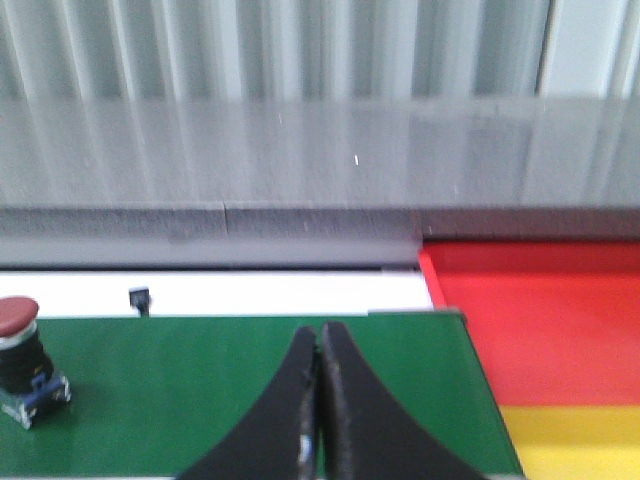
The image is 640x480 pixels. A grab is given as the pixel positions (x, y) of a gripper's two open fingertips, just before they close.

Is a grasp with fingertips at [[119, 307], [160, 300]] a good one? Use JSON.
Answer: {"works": true}

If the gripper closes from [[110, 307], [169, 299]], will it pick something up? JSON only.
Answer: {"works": true}

